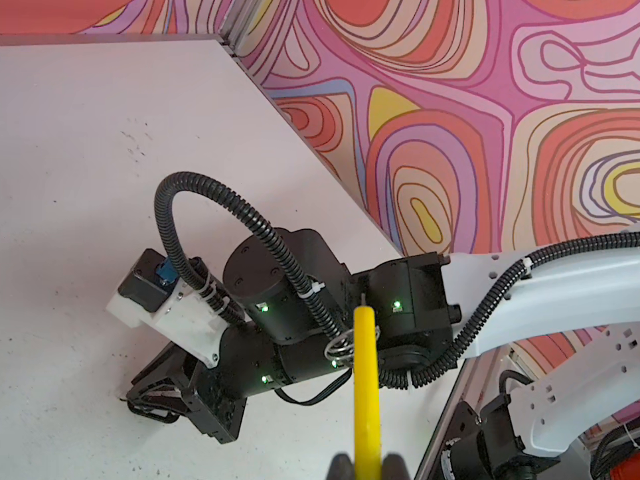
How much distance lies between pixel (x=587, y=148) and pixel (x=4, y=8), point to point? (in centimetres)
Around 81.2 cm
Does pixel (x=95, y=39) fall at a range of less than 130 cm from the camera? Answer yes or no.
Yes
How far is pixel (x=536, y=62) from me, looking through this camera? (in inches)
Around 25.1 in
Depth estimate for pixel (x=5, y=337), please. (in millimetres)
Around 411 mm
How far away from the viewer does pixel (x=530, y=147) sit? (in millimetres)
Around 683 mm
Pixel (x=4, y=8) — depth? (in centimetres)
Around 59.3 cm
